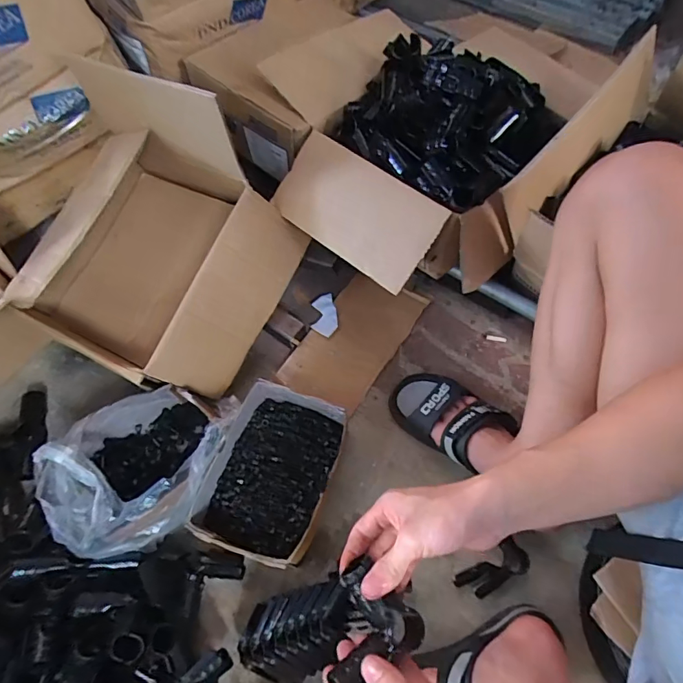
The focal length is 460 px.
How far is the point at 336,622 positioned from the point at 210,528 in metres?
0.200

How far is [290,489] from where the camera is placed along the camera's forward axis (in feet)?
2.113

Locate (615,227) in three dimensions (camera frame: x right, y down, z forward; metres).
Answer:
(0.250, -0.104, 0.410)

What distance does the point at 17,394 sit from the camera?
78.6 cm

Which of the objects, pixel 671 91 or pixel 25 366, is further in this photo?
pixel 25 366

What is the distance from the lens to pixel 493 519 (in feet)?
1.260

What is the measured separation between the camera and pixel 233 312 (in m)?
0.723

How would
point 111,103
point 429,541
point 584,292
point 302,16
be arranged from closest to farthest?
1. point 429,541
2. point 584,292
3. point 111,103
4. point 302,16

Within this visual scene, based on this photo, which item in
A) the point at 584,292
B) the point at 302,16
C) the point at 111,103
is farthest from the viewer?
the point at 302,16

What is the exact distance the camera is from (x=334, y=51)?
0.793m

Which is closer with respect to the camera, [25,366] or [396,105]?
[396,105]

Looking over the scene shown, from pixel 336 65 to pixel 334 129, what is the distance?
0.424 ft

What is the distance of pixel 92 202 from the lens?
71.1 centimetres

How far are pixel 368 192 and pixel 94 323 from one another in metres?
0.511

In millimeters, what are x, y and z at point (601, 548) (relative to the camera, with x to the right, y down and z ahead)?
(264, 209, 466)

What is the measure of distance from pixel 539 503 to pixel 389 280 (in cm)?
35.3

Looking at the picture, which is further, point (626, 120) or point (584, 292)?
point (626, 120)

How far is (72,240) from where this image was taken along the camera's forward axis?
27.28 inches

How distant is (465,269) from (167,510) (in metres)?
0.526

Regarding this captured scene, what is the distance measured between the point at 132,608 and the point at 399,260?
1.736ft

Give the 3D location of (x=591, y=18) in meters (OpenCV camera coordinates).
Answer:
(0.639, -0.825, 1.131)

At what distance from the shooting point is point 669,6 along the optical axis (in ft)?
3.593

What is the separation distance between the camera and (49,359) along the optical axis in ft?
2.647
